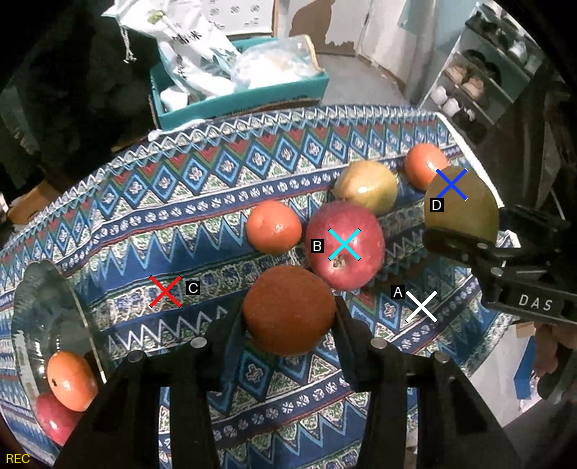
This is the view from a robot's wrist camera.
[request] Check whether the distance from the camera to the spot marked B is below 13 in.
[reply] Yep
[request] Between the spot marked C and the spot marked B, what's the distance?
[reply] Around 5.9 in
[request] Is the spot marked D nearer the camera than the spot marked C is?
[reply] Yep
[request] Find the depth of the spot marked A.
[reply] Around 8.0 in
